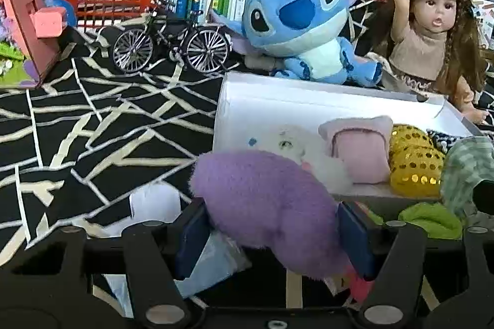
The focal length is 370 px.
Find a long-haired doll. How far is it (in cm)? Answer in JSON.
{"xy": [424, 31], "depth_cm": 53.8}
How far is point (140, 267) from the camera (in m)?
0.073
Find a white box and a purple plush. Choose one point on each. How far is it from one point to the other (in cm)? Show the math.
White box: pixel (252, 102), depth ≈ 45.0 cm
Purple plush: pixel (260, 199), depth ≈ 13.8 cm
Gap in the image plane ≈ 5.4 cm
Depth gap = 45.0 − 13.8 = 31.2 cm
Total distance = √(gap in the image plane² + depth gap²) = √(5.4² + 31.2²) = 31.7 cm
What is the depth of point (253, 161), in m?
0.150
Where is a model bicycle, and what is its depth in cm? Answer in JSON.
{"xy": [199, 46], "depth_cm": 54.1}
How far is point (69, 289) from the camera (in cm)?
5.9
